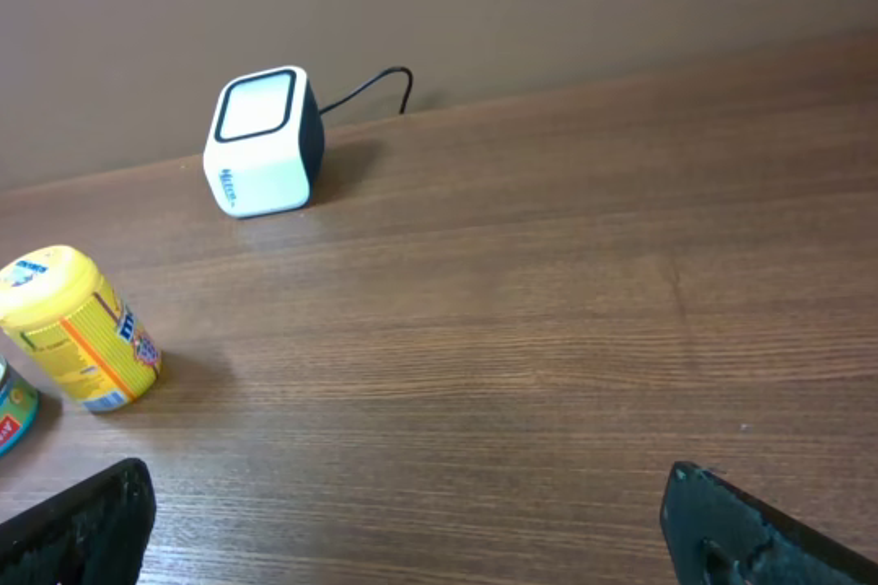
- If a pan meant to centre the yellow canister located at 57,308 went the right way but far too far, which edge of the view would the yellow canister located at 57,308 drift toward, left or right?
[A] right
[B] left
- A
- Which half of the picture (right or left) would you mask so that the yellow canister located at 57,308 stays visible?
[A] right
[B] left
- A
